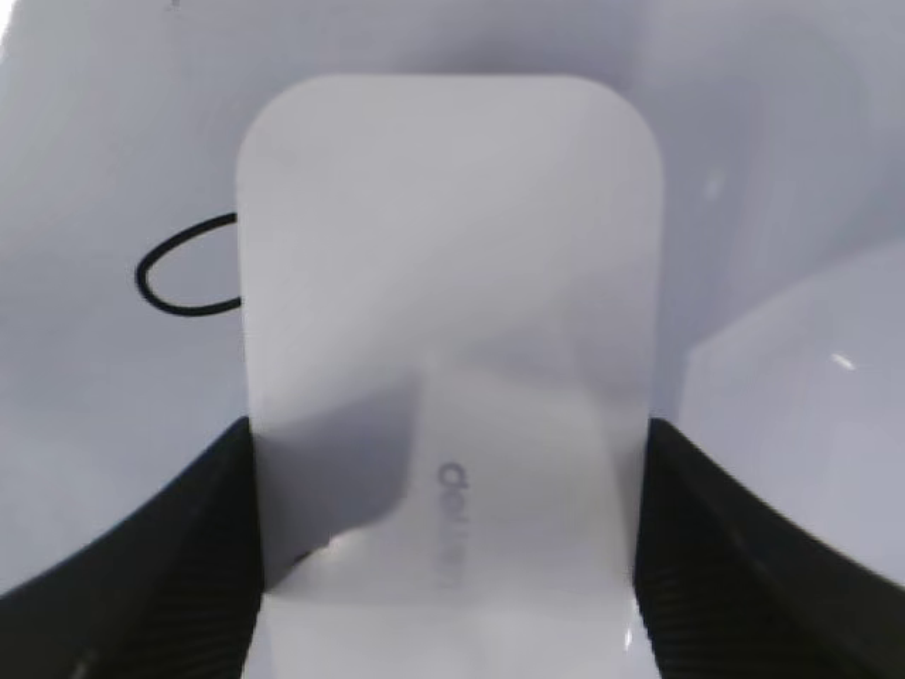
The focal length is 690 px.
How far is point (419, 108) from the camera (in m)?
0.10
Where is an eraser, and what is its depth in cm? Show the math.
Pixel: (446, 313)
Endpoints: (248, 376), (651, 376)
Span in pixels = 651 − 248 = 403 px
Actual span ≈ 5.9 cm
Depth = focal length × actual span ÷ span in pixels = 690 × 5.9 ÷ 403 = 10.1 cm
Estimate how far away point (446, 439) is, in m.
0.10
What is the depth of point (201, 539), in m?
0.09
